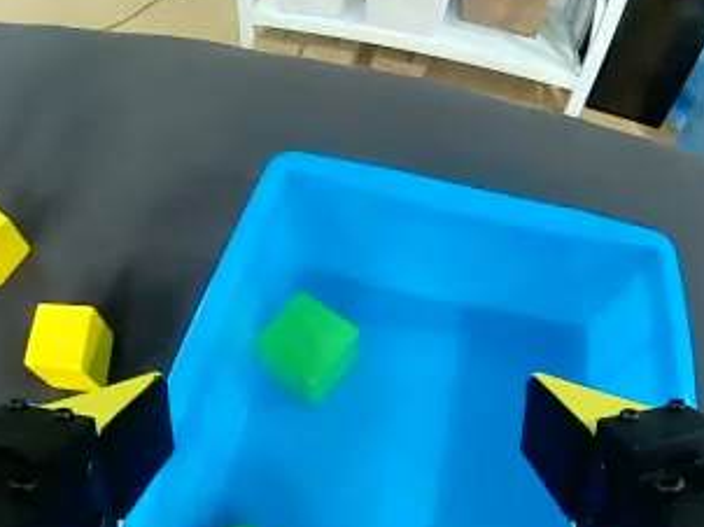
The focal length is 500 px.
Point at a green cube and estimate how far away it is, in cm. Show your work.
Pixel: (306, 343)
Edges: (280, 381), (334, 314)
Apparent size = sqrt((334 - 280)^2 + (381 - 314)^2) = 86 px
Physical size ≈ 3.4 cm
Depth = focal length * physical size / apparent size = 500 * 3.4 / 86 = 19.8 cm
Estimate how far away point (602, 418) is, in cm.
8.1
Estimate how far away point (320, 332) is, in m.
0.185
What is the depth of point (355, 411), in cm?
19.3
